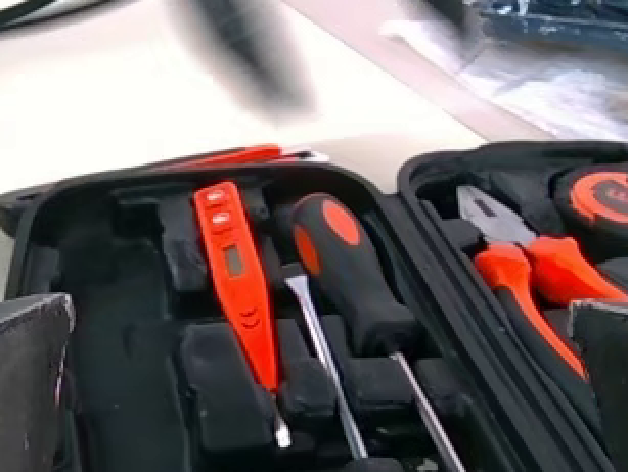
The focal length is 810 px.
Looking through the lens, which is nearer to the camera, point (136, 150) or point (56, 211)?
point (56, 211)

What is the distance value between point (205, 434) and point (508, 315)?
10.9 centimetres

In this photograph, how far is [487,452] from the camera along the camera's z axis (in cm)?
22.3

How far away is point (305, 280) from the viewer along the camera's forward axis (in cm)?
28.1

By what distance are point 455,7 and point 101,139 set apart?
18.6 centimetres

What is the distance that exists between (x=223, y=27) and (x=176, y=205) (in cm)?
6.9

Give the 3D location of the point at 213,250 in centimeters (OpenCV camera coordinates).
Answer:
(-3.4, 0.5, 27.6)

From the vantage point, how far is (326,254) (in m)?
0.288

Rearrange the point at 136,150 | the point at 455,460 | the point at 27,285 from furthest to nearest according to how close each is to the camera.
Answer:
1. the point at 136,150
2. the point at 27,285
3. the point at 455,460

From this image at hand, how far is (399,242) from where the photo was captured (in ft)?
0.960

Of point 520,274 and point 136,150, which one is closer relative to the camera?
point 520,274

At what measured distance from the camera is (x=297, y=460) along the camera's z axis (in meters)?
0.220

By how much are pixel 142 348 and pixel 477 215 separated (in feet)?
0.466

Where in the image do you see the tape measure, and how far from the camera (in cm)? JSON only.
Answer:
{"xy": [622, 195], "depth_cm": 34.0}

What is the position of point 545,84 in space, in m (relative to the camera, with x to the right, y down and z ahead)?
(0.138, -0.090, 0.503)

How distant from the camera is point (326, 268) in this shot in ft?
0.932

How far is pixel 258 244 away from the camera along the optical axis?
11.64 inches

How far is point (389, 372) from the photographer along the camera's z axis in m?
0.241
